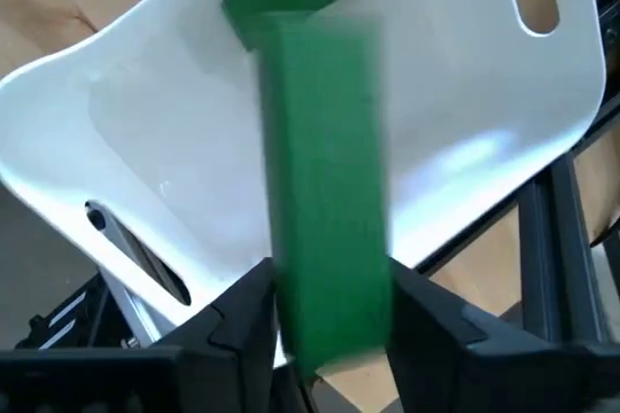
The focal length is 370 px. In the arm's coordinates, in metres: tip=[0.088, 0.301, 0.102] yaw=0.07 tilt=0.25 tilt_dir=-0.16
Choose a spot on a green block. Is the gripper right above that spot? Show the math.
Green block: pixel (324, 142)
Where the gripper would land: (329, 270)
Offset right in the image ~ -0.009 m
Offset up in the image ~ 0.043 m
Image right, in the arm's axes = (cos(yaw), sin(yaw)) = (cos(0.07), sin(0.07)) = (0.998, 0.070)
Image up, in the arm's axes = (-sin(yaw), cos(yaw)) = (-0.070, 0.998)
Move = offset right * image right + offset up * image up = -0.009 * (0.998, 0.070) + 0.043 * (-0.070, 0.998) = (-0.012, 0.042) m
Goal = tip + move = (0.088, 0.301) + (-0.012, 0.042) = (0.076, 0.343) m
Distance to move = sqrt((-0.012)**2 + 0.042**2) = 0.044 m
Lined up (within 0.02 m)? 0.044 >= 0.02, so no
